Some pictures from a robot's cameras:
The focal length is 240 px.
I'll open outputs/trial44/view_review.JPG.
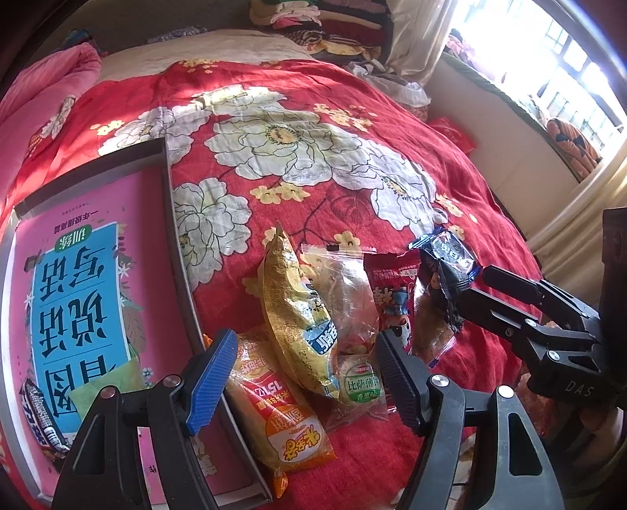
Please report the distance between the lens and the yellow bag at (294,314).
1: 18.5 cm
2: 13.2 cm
2: 13.2 cm
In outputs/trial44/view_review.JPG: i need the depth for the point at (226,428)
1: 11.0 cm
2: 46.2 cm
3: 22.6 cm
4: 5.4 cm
1: 11.0 cm
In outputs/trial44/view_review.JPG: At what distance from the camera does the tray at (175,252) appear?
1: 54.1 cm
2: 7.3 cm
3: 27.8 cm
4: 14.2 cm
4: 14.2 cm
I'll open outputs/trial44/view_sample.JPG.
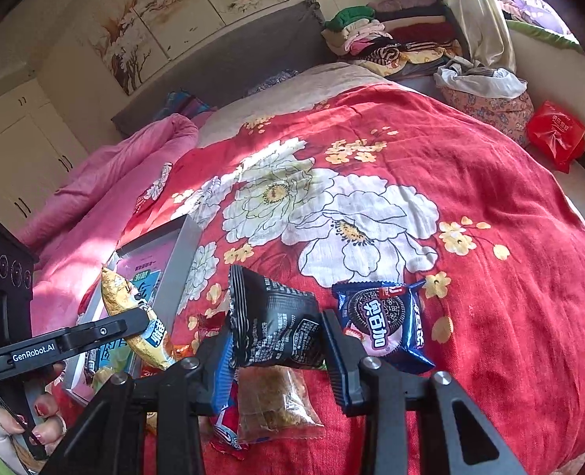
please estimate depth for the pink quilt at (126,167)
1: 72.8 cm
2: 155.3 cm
1: 72.8 cm
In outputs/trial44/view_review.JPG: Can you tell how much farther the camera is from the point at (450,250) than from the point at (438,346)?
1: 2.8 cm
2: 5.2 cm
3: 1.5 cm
2: 5.2 cm
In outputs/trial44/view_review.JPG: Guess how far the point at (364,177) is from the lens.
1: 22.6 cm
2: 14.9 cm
1: 22.6 cm
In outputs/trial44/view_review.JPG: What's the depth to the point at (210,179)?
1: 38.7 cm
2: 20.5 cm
2: 20.5 cm
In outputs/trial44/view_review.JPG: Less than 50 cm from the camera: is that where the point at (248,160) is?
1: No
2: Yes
2: Yes
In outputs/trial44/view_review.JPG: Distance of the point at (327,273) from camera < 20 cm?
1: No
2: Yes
2: Yes
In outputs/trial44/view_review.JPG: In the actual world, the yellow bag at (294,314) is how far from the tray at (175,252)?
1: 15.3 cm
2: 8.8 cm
2: 8.8 cm
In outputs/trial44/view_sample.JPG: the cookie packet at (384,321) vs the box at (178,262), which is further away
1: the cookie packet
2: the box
2: the box
